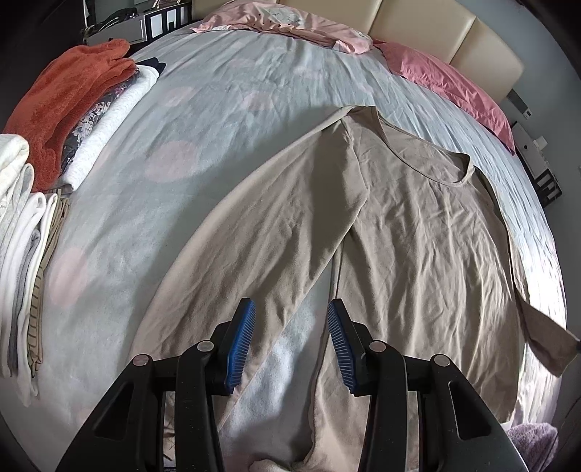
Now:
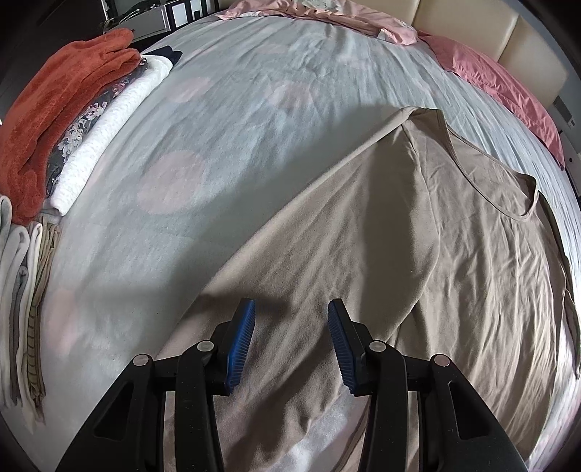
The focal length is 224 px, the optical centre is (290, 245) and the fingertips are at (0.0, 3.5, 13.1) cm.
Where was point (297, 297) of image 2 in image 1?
[267, 224]
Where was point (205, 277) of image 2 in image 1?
[203, 217]
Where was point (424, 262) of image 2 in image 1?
[354, 201]
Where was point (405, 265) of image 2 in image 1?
[340, 203]
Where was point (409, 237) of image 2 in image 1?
[342, 187]
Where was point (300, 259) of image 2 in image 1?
[267, 202]
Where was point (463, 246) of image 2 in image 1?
[390, 198]
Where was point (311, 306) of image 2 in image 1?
[276, 230]
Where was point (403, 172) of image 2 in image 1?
[340, 150]
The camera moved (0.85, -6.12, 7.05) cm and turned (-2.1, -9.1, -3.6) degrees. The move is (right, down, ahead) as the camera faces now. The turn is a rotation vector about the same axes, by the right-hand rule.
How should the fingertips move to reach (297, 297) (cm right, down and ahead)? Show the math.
Same point in image 1: (267, 224)
Lens distortion: small
Corrected for the turn = (267, 224) rotated by (2.1, 9.1, 3.6) degrees = (304, 215)
Shift in y = 215 − 297 = -82 px
Pixels from centre = 215 − 245 = -30 px
Depth = (focal length × move down − pixels from centre × move ahead) / shift = (224 × (-6.12) − (-30) × 7.05) / (-82) = (-1370.88 − (-211.5)) / (-82) = -1159.38 / (-82) = 14.1 cm
Right of the camera = (x − centre x) × depth / focal length = (297 − 290) × 14.1 / 224 = 0.4 cm
Down from the camera = (y − centre y) × depth / focal length = (297 − 245) × 14.1 / 224 = 3.3 cm
From the fingertips = (right, down, depth) − fingertips = (0.4, 3.3, 14.1) − (0.0, 3.5, 13.1) = (0.4, -0.2, 1.0) cm
Would closing now pinch that exact spot? maybe
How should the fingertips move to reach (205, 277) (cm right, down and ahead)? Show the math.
Same point in image 1: (203, 217)
Lens distortion: small
Corrected for the turn = (203, 217) rotated by (2.1, 9.1, 3.6) degrees = (244, 206)
Shift in y = 206 − 277 = -71 px
Pixels from centre = 206 − 245 = -39 px
Depth = (focal length × move down − pixels from centre × move ahead) / shift = (224 × (-6.12) − (-39) × 7.05) / (-71) = (-1370.88 − (-274.95)) / (-71) = -1095.93 / (-71) = 15.4 cm
Right of the camera ≈ -6.2 cm
Down from the camera ≈ 2.3 cm
From the fingertips = (right, down, depth) − fingertips = (-6.2, 2.3, 15.4) − (0.0, 3.5, 13.1) = (-6.2, -1.2, 2.3) cm
Would closing now pinch that exact spot? no
